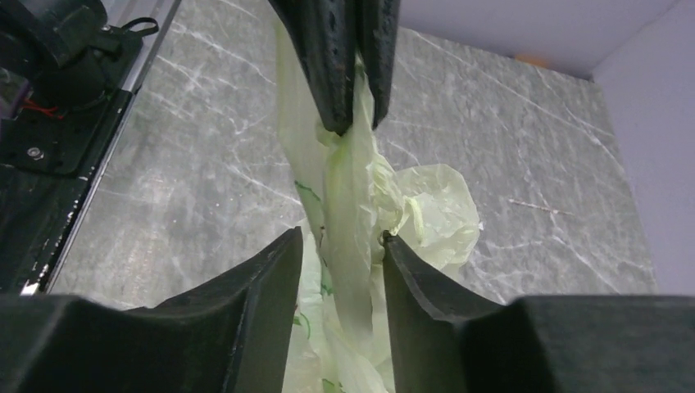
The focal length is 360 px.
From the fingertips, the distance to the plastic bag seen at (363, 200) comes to 51mm.
